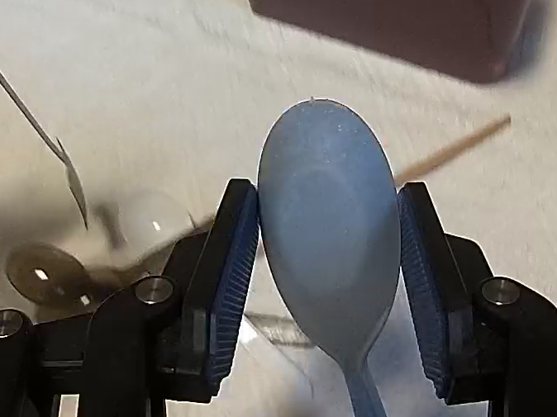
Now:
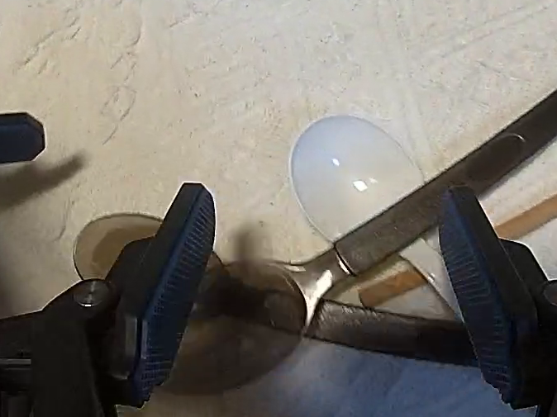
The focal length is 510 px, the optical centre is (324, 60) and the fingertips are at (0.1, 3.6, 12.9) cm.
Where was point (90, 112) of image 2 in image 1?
[19, 189]
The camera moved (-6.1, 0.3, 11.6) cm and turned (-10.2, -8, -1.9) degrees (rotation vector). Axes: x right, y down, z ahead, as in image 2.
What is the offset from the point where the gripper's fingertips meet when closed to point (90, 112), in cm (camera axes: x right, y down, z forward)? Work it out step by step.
Match in image 1: (19, 189)
Lens distortion: too large to triangulate
Depth by eye ≈ 18.0 cm
Right of the camera ≈ -8.9 cm
Down from the camera ≈ 2.0 cm
From the fingertips = (right, down, depth) - fingertips = (-8.9, 2.0, 18.0) - (0.1, 3.6, 12.9) = (-9.0, -1.6, 5.1) cm
Between the fingers? no
